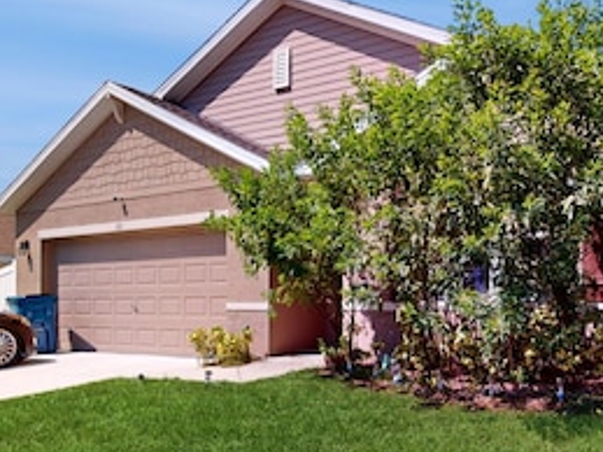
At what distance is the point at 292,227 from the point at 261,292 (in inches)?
94.3

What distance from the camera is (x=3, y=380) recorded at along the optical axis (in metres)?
10.4

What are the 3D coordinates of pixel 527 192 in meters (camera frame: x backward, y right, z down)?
(-6.90, 2.30, -0.34)

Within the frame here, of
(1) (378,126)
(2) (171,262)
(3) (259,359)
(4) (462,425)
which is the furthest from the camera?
(2) (171,262)

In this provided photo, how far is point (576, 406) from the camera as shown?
640 cm

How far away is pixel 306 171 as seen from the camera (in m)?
9.98

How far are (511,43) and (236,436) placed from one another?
16.8 feet

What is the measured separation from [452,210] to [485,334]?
1.35 metres

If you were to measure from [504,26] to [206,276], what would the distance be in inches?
260

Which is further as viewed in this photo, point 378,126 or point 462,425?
point 378,126

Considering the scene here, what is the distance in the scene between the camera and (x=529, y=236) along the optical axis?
22.7 ft

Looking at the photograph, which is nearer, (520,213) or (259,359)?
(520,213)

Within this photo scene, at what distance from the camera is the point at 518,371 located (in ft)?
22.0

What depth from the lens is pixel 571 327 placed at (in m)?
7.02

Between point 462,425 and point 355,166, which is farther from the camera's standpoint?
point 355,166

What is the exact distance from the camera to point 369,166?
790 centimetres

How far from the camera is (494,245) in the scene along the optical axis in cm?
685

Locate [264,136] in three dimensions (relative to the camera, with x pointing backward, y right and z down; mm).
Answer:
(-14027, -672, -1709)

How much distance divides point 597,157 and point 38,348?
1134 centimetres

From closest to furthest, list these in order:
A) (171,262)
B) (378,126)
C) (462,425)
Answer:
(462,425)
(378,126)
(171,262)

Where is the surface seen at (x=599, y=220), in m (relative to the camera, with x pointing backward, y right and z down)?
(-8.06, 3.59, -0.07)

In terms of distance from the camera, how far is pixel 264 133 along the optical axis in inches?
553

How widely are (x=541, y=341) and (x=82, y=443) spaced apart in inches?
180
